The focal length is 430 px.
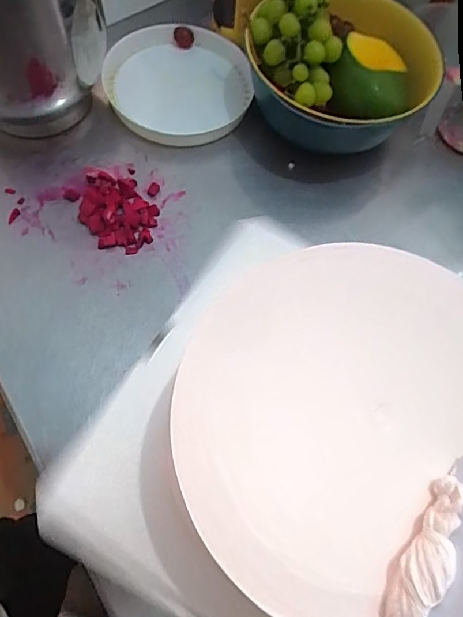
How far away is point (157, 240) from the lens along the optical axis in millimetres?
533

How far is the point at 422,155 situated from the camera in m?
0.647

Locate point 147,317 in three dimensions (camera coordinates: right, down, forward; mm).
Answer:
(-96, 10, 493)

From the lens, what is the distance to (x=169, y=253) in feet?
1.732

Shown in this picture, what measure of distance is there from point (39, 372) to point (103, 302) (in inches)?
3.98

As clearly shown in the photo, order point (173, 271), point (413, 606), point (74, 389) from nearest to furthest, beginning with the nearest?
point (413, 606) → point (74, 389) → point (173, 271)

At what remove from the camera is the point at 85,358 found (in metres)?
0.472

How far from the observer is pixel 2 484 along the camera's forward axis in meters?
1.132

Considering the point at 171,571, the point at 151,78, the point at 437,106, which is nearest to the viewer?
the point at 171,571

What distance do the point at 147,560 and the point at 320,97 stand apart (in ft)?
1.729

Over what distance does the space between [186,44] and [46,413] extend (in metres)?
0.566

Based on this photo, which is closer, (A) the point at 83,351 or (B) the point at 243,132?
(A) the point at 83,351

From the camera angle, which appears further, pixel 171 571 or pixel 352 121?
pixel 352 121

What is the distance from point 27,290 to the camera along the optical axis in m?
0.503

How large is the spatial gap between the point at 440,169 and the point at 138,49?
0.485 m

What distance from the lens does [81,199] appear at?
53.7 cm

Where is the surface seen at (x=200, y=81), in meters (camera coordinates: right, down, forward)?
(-0.046, -0.335, 0.648)

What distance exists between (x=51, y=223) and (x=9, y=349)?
0.522 feet

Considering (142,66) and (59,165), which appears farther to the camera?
(142,66)

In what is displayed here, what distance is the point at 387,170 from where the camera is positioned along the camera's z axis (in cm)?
64.8

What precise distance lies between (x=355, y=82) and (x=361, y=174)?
0.127 m

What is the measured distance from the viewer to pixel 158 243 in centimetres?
53.2

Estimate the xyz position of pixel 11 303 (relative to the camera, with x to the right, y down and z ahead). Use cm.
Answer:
(-24.9, -0.5, 49.3)
